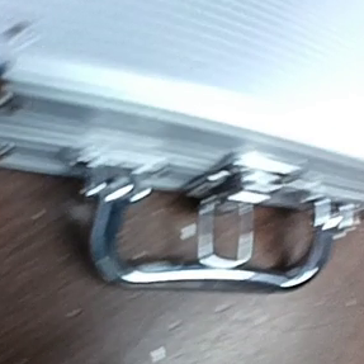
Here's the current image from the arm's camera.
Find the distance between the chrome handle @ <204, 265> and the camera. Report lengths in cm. 16.2
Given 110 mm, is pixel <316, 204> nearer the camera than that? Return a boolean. false
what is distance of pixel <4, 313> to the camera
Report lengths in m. 0.132
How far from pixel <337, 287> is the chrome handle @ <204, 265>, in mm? 82
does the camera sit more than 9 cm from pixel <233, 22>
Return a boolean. true
